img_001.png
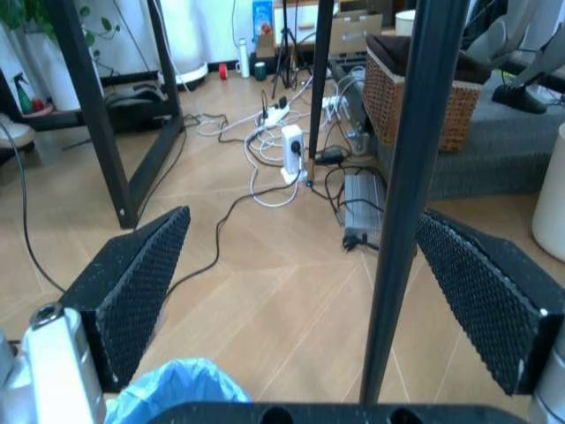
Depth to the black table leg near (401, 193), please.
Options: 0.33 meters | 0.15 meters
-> 0.33 meters
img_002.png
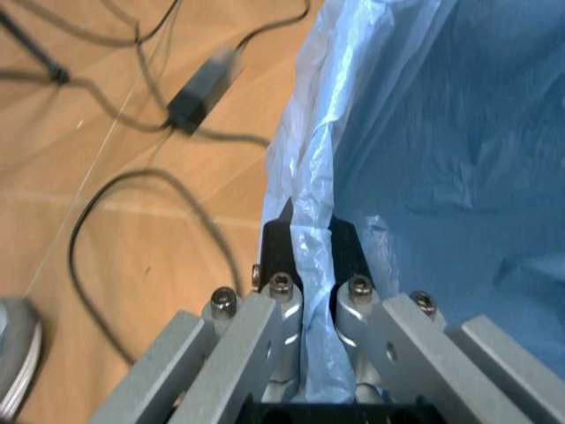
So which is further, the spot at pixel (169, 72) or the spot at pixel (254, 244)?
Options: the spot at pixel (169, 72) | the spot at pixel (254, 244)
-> the spot at pixel (169, 72)
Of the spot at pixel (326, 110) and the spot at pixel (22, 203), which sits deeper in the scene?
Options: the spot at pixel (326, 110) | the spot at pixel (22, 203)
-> the spot at pixel (22, 203)
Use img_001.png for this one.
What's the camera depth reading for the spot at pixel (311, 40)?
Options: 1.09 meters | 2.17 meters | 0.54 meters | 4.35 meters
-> 2.17 meters
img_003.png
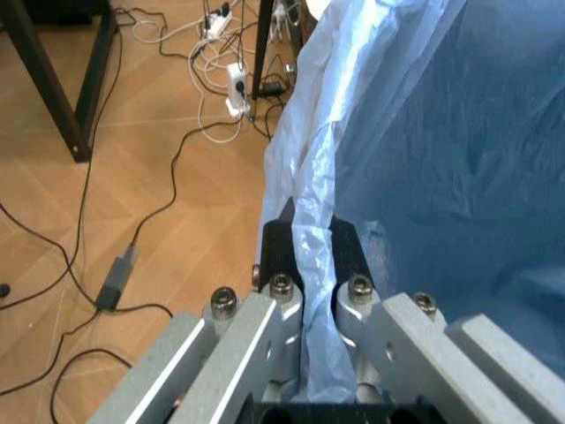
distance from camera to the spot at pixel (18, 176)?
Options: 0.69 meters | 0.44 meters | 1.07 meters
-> 1.07 meters
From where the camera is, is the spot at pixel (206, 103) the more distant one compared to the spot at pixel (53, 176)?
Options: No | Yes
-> Yes
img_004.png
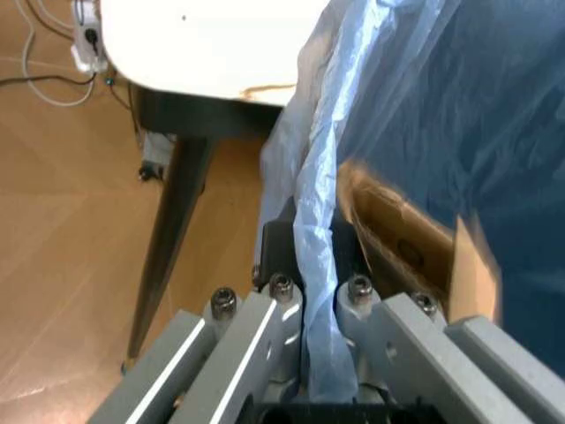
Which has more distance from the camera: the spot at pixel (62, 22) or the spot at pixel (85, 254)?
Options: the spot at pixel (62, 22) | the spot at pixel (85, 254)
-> the spot at pixel (62, 22)
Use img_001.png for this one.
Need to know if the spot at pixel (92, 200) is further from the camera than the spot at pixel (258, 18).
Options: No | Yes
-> No
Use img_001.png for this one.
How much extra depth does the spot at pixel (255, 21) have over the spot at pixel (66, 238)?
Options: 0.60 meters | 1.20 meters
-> 1.20 meters
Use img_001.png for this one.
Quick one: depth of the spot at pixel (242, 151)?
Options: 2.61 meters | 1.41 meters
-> 1.41 meters
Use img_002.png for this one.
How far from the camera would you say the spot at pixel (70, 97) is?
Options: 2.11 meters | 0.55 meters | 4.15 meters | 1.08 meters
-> 0.55 meters
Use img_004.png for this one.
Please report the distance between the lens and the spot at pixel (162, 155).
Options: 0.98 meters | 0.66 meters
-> 0.98 meters
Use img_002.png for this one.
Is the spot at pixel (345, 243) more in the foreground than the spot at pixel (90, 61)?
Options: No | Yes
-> Yes
